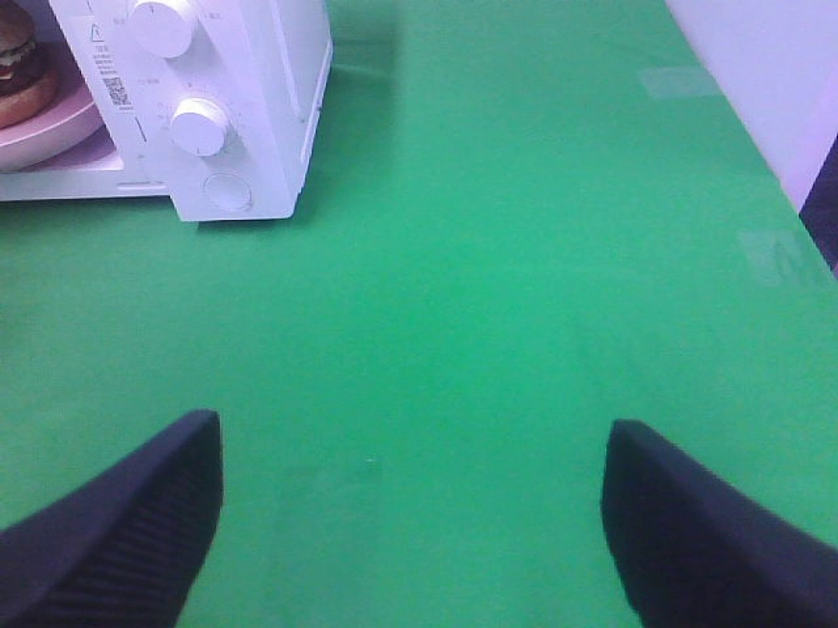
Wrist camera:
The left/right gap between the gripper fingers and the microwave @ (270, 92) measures 10 cm left.
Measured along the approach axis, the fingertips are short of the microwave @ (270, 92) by 38 cm.
